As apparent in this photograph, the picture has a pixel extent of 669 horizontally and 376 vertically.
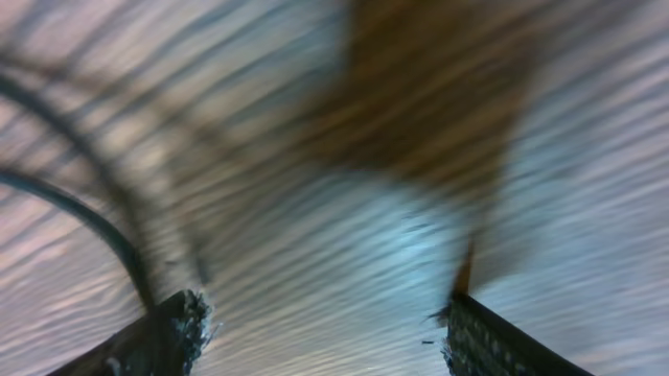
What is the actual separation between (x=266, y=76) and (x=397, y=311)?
7.7 cm

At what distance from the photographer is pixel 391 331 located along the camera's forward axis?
108 millimetres

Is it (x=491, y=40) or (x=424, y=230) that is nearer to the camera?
(x=491, y=40)

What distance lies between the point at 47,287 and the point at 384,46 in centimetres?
13.7

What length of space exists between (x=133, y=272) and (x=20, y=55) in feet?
0.22

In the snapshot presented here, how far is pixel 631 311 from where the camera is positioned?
9.2cm

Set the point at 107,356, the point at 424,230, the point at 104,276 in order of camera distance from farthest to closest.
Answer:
the point at 104,276
the point at 424,230
the point at 107,356

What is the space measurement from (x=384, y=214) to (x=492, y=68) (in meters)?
0.04

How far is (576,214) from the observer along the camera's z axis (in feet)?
0.26

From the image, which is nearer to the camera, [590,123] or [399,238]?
[590,123]

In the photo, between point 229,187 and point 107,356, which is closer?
point 107,356

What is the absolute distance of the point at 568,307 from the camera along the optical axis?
0.308ft

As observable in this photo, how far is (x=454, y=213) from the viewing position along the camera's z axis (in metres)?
0.08

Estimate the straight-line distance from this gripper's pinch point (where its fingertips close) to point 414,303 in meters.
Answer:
0.03

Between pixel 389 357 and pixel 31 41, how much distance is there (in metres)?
0.13

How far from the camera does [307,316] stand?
10.9 centimetres

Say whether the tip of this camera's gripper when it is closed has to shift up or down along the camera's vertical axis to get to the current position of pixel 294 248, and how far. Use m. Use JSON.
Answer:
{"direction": "up", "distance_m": 0.018}

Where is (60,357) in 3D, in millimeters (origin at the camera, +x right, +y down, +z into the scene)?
(-115, 73, 143)

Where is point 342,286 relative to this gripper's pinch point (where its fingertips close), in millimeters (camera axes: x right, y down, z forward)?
(3, -5, 5)

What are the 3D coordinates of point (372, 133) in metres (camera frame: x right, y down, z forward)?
(0.009, -0.012, 0.074)

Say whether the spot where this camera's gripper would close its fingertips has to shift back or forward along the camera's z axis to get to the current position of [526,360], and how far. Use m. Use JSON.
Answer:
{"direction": "back", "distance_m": 0.034}

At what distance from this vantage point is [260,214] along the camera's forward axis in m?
0.09

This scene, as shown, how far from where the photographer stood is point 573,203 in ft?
0.25

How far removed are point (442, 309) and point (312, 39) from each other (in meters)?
0.08

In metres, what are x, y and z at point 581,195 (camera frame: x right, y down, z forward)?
(0.056, 0.002, 0.075)

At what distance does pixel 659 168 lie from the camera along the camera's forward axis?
0.07 m

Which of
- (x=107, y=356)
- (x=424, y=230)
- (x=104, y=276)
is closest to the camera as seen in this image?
(x=107, y=356)
